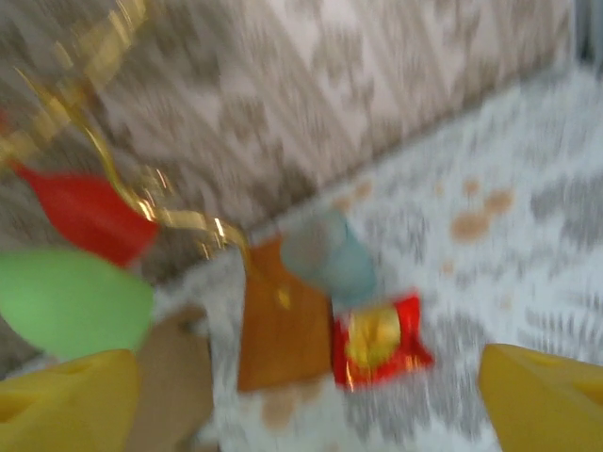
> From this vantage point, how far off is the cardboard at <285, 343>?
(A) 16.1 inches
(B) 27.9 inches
A
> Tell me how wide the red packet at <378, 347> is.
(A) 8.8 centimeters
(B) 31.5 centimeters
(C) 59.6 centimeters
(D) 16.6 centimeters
A
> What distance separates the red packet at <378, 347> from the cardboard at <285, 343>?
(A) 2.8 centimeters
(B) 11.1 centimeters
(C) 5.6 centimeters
B
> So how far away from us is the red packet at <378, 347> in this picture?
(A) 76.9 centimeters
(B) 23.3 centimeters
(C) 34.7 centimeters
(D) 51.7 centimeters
C
